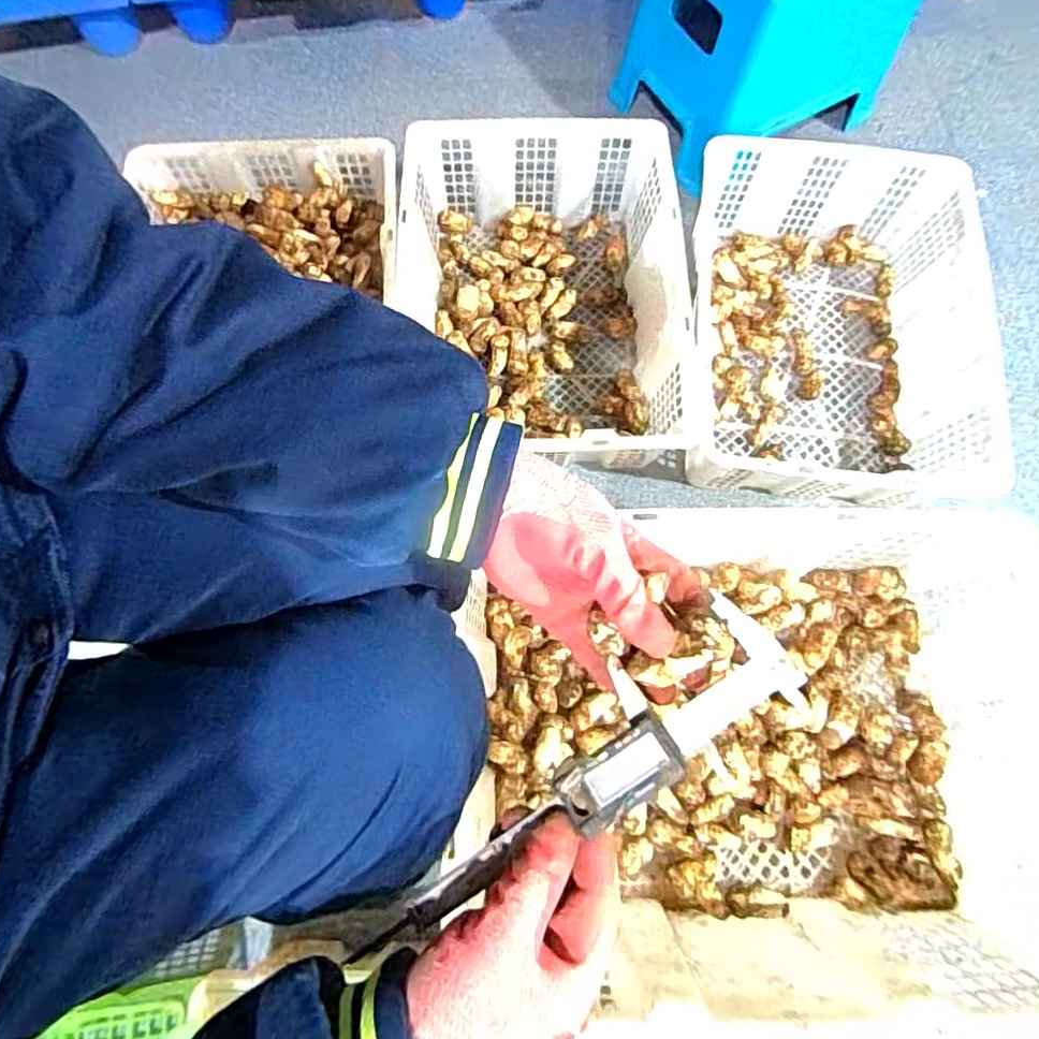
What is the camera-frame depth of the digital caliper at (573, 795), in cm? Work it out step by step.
Edges: (724, 595), (353, 972)
Physical span parallel to the image plane ≈ 25.9 cm
Span in the image = √((724 - 353)² + (972 - 595)²) = 529 px
Focal length ≈ 620 px
Depth = focal length × physical span / span in the image = 620 × 25.9 / 529 = 30.4 cm
